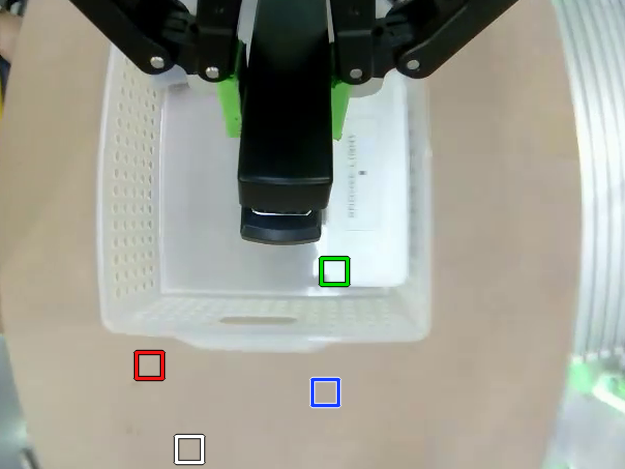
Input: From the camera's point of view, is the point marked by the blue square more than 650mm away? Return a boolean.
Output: false
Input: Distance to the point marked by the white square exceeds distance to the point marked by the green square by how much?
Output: about 86mm
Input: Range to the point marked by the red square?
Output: about 308mm
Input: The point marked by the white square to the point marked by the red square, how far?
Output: about 94mm
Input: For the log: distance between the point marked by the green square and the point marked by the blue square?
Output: about 137mm
